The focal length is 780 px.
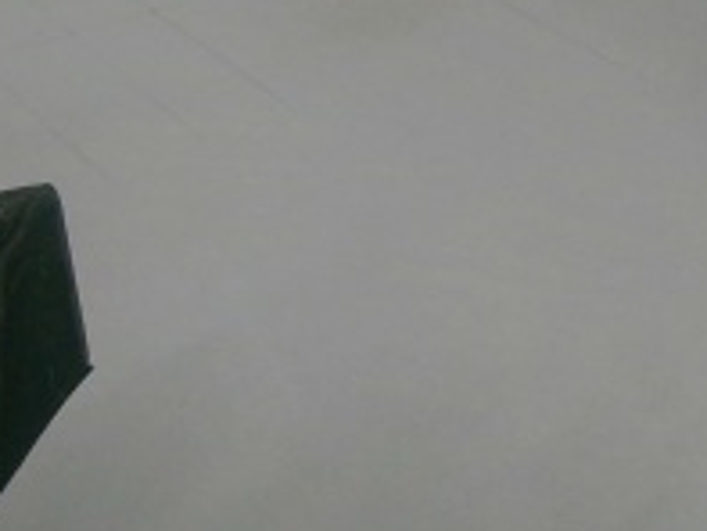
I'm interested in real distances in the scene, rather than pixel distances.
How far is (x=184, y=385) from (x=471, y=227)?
3.48 inches

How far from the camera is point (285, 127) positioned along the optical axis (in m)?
0.235

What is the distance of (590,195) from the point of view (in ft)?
0.742

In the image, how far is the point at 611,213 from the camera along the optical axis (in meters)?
0.222

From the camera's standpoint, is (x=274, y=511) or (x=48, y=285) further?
(x=274, y=511)

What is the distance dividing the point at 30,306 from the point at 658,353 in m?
0.149

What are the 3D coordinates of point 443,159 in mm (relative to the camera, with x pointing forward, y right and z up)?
(233, 27, 32)

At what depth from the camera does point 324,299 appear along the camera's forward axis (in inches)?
7.36

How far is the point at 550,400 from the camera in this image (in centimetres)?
17.1

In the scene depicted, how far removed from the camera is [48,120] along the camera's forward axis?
0.227 m

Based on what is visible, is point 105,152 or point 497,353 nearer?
point 497,353

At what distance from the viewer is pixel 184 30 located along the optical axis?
0.887 feet

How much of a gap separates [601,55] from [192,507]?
22.8cm

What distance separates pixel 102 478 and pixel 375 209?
9.9 cm

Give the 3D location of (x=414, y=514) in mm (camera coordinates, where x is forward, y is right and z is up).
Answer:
(148, 12, -48)

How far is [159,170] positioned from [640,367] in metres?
0.135

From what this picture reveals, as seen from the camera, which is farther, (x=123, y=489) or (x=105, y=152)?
(x=105, y=152)

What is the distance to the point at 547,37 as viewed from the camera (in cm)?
29.5

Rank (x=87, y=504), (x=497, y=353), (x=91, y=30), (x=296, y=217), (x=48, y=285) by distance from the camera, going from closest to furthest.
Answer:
(x=48, y=285) → (x=87, y=504) → (x=497, y=353) → (x=296, y=217) → (x=91, y=30)

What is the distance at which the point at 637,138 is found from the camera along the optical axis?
252 mm

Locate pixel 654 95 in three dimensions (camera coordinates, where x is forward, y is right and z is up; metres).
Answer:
(0.273, 0.109, 0.062)

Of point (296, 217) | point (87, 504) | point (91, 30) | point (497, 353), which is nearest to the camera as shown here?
point (87, 504)

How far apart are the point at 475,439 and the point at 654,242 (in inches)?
3.54
